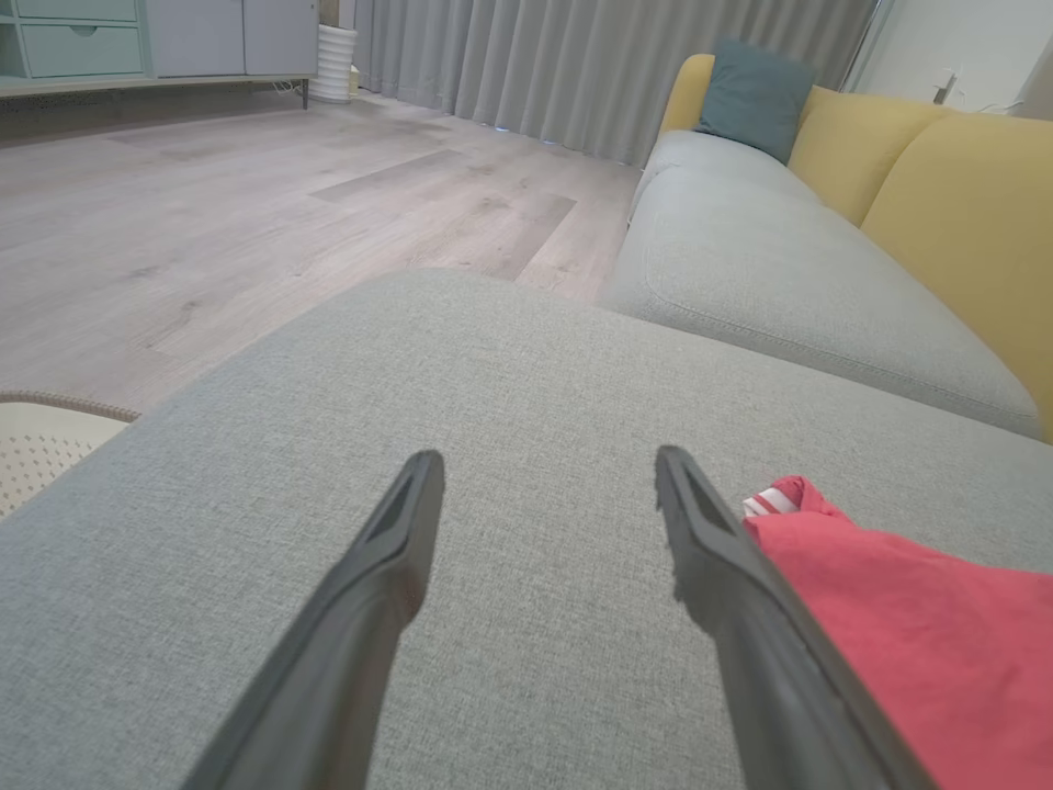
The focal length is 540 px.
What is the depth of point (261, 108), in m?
2.54
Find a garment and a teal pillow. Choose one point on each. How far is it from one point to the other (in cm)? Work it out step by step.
Garment: pixel (1026, 667), depth ≈ 19.8 cm
Teal pillow: pixel (758, 89), depth ≈ 239.2 cm
Gap across the image ≈ 177.6 cm
Depth gap = 239.2 - 19.8 = 219.4 cm
Total distance = √(gap across the image² + depth gap²) = √(177.6² + 219.4²) = 282.3 cm
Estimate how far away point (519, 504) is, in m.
0.26
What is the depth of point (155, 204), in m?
1.36
